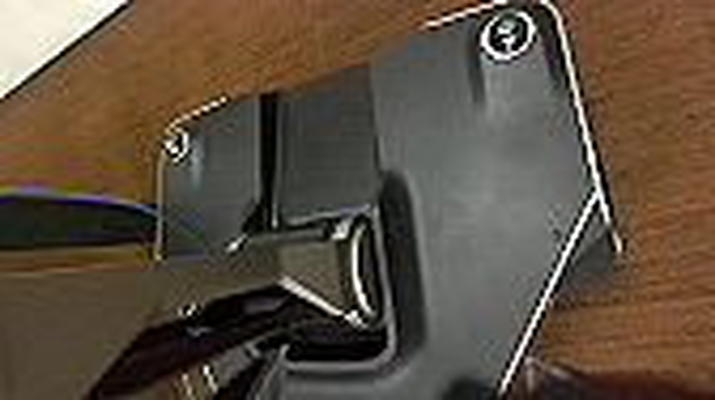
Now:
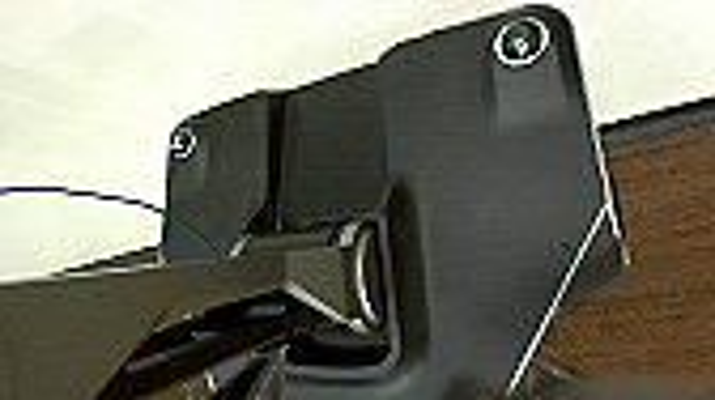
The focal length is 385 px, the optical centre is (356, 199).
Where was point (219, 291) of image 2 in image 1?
[213, 287]
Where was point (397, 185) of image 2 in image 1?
[389, 180]
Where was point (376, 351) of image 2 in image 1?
[374, 344]
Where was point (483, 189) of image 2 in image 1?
[474, 181]
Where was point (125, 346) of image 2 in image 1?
[121, 339]
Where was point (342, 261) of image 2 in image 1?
[337, 255]
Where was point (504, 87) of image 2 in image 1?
[492, 79]
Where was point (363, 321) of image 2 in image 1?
[359, 313]
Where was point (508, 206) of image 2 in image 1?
[499, 197]
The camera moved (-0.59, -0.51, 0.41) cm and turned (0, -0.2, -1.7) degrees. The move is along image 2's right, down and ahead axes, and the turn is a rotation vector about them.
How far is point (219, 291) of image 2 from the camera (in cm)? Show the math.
Match in image 1: (213, 287)
Lens distortion: small
Without the rotation = (213, 287) rotated by (0, 0.2, 1.7) degrees = (212, 283)
Parallax in y = 283 − 291 = -8 px, too small to triangulate
Depth ≈ 26.2 cm
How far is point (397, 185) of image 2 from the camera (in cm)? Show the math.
Match in image 1: (389, 180)
Lens distortion: small
Without the rotation = (389, 180) rotated by (0, 0.2, 1.7) degrees = (391, 181)
Parallax in x = 391 − 397 = -6 px, too small to triangulate
Depth ≈ 46.0 cm
